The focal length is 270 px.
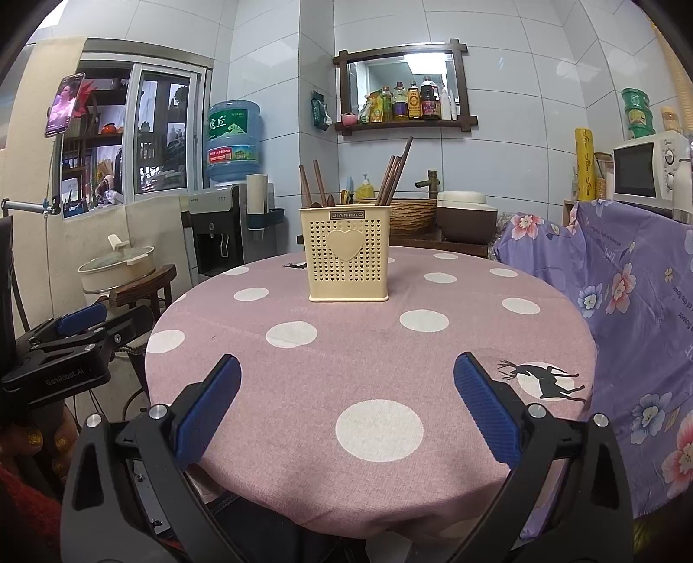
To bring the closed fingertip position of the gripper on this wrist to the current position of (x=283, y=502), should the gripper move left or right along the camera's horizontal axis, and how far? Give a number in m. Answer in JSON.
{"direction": "left", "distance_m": 0.043}

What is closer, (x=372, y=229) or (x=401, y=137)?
(x=372, y=229)

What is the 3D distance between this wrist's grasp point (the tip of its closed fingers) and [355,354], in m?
0.174

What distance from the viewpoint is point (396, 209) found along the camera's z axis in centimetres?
98.7

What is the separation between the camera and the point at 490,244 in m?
0.868

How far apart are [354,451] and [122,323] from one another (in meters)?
0.183

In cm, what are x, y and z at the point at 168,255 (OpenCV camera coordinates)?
(-82.8, -11.0, 102.9)

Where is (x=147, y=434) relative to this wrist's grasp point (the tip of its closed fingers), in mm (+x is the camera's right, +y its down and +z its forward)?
(-59, 8, -78)

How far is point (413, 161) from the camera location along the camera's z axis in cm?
128.4

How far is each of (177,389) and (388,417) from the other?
0.215 m

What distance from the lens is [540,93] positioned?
0.857 metres

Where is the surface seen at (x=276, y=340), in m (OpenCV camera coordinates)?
(-0.092, 0.078, 0.330)

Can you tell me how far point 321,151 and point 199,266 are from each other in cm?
84.3

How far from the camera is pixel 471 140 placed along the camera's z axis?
44.34 inches

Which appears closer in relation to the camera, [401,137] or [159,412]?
[159,412]

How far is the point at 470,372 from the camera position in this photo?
0.095 metres

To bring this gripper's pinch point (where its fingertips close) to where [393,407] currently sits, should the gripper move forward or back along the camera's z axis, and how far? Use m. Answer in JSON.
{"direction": "forward", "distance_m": 0.082}

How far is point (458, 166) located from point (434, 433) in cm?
134.0

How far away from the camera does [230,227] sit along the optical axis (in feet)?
3.337

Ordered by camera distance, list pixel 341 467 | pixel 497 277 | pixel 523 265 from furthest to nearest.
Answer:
1. pixel 523 265
2. pixel 497 277
3. pixel 341 467

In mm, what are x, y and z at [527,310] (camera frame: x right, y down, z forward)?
(297, 51, 364)

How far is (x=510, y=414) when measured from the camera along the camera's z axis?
0.212 ft

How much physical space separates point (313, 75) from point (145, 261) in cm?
118.2

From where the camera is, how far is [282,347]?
31.3 centimetres

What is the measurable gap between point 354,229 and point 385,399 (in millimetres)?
257

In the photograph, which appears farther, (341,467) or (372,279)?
(372,279)

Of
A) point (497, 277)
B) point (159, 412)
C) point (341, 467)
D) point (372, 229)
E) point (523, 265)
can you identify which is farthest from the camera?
point (523, 265)
